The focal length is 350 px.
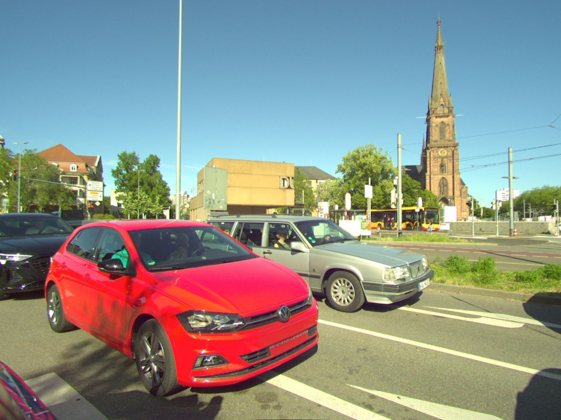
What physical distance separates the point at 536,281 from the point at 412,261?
12.8ft

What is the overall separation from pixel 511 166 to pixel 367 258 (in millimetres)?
29052

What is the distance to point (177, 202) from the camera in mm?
14843

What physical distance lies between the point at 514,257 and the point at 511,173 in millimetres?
18686

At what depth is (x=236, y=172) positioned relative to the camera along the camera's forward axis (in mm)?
37114

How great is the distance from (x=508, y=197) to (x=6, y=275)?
32016 millimetres

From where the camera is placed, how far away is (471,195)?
97.2ft

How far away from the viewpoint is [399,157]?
23.7 m

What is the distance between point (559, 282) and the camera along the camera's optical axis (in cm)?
724

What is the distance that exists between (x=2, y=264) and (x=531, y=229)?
152 ft

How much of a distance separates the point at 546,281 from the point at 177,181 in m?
12.8

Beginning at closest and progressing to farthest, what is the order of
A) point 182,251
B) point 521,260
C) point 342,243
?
point 182,251, point 342,243, point 521,260

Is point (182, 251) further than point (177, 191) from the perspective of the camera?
No

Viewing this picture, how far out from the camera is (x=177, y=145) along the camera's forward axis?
14970mm

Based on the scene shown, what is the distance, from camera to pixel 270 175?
38.5 meters

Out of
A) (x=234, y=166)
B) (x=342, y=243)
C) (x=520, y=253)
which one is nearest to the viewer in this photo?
(x=342, y=243)

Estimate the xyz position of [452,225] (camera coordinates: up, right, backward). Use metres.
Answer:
(-2.10, 24.33, -48.93)

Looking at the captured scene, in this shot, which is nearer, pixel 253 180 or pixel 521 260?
pixel 521 260

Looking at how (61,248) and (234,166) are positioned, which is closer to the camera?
(61,248)

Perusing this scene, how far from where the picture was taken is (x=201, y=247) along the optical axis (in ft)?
16.1

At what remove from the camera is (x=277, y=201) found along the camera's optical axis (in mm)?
38651

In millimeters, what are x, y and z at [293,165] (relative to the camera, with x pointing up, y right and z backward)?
(4960, 1514, -39411)

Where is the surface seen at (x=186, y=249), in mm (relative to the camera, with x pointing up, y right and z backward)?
(-504, -1252, -4703)
